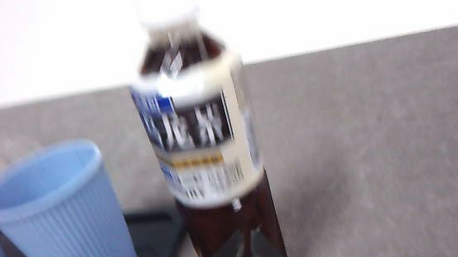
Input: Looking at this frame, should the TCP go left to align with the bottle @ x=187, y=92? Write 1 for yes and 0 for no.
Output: 1
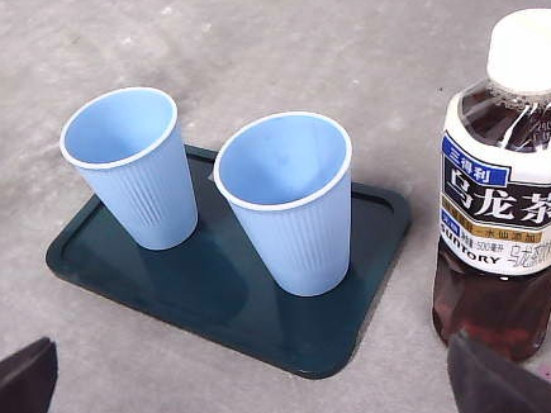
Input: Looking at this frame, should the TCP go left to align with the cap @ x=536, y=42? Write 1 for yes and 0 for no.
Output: 0
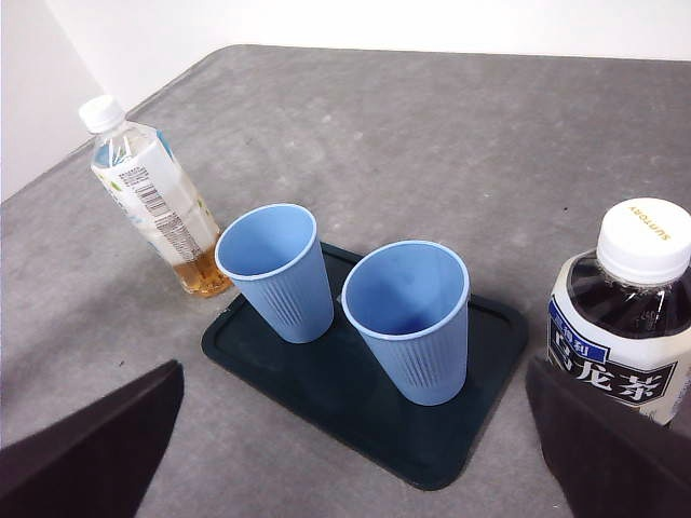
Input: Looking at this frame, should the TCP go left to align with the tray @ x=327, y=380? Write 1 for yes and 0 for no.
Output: 1
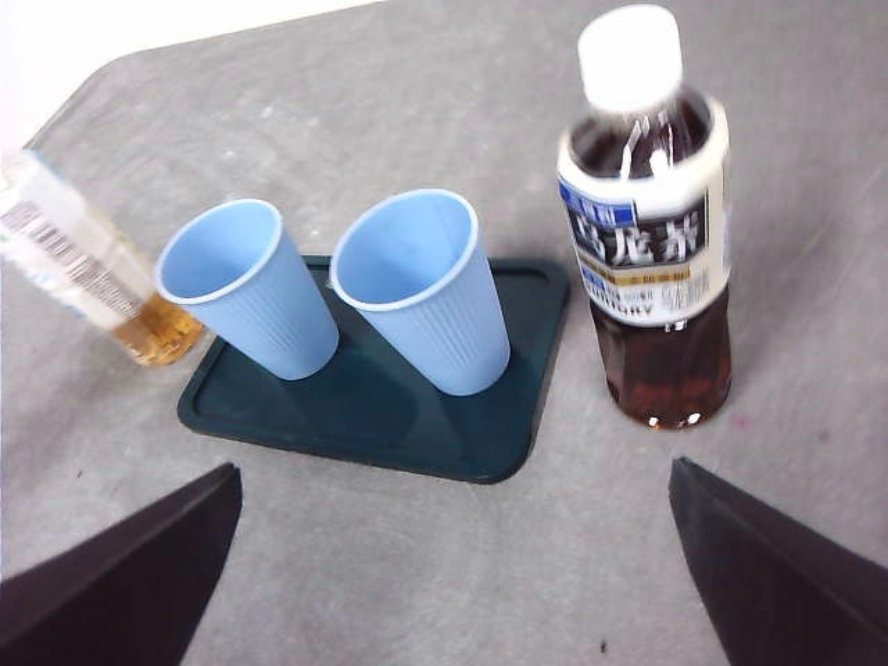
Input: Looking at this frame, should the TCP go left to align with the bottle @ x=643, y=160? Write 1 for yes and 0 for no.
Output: 0
